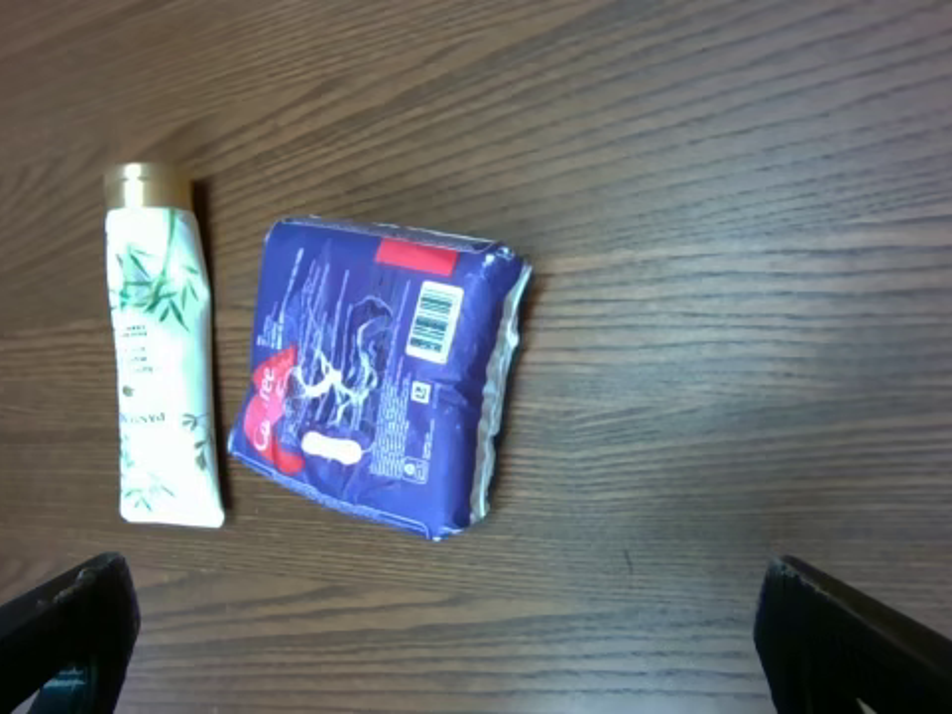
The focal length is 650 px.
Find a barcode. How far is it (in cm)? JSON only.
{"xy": [437, 310], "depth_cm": 27.5}
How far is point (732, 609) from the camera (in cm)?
27.8
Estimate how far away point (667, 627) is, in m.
0.288
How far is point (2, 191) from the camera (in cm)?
48.3
